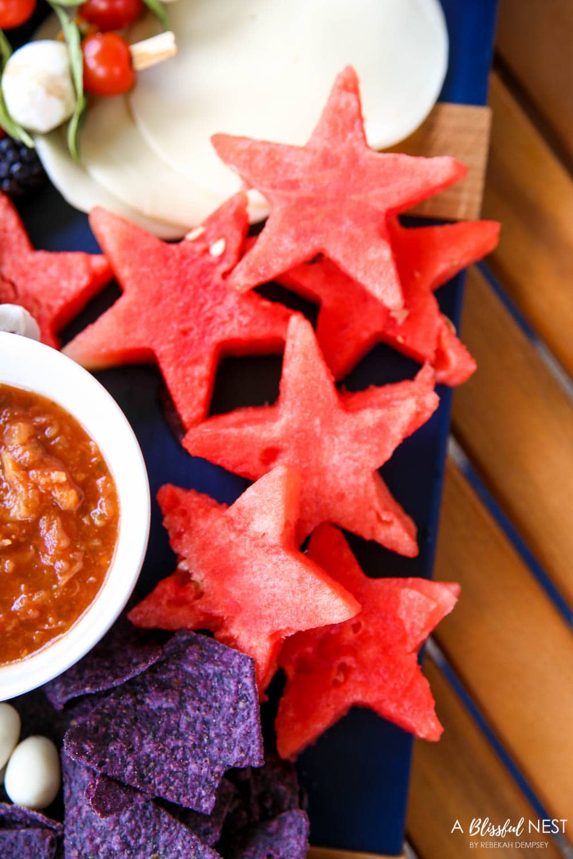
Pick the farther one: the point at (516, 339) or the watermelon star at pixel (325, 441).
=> The point at (516, 339)
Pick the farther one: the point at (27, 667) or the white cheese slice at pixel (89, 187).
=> The white cheese slice at pixel (89, 187)
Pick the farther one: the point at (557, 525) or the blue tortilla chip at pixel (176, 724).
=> The point at (557, 525)
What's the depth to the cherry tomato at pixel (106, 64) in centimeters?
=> 40.4 cm
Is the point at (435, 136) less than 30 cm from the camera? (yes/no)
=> No
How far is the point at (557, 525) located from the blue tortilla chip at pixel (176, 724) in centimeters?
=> 17.2 cm
